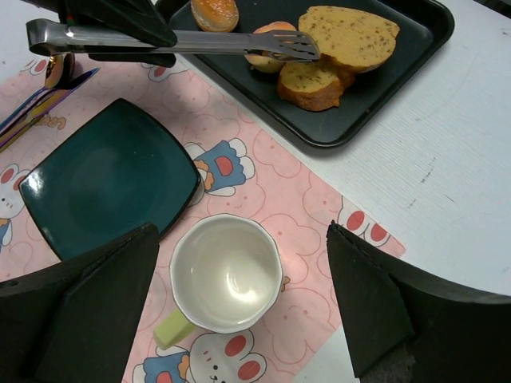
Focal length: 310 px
> Would a move to the left bring the gripper in line with the black tray near (425, 21)? Reply YES or NO.
NO.
> can u tell if the teal plate near (121, 175) is left or right of gripper
For the teal plate near (121, 175), it's left.
> Looking at this photo, what's the depth of the teal plate near (121, 175)? Roughly is fine.
Looks like 37 centimeters.
> Determine the axial distance between the fingertips and the black tray near (425, 21). Roughly is fine.
About 33 centimeters along the axis.
> Question for the scene: gripper goes 30 centimeters ahead in its facing direction — is the pink placemat near (272, 191) still beyond it? Reply YES or NO.
NO.
> distance from camera to the white mug near (226, 266)? Roughly is fine.
About 31 centimeters from the camera.
